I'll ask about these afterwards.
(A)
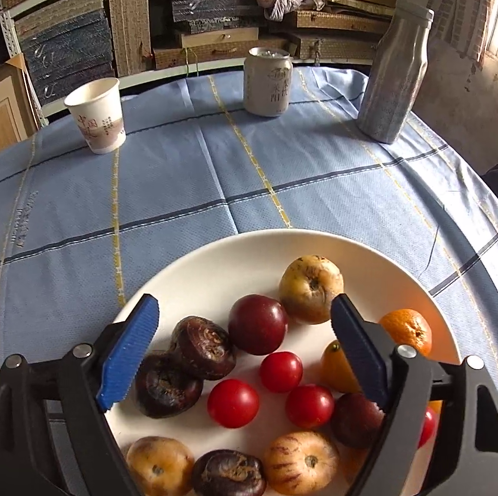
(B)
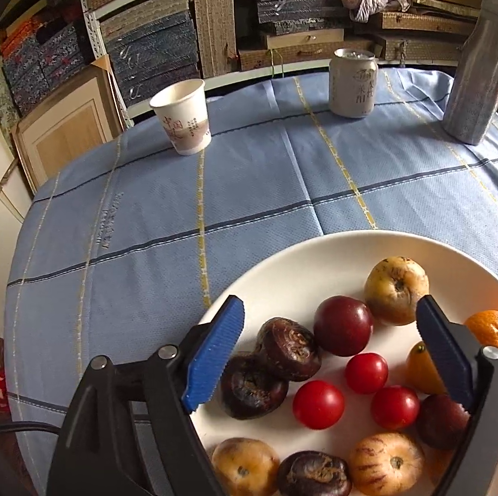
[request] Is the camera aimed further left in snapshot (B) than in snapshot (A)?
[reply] yes
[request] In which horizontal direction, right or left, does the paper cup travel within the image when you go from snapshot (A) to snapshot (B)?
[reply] right
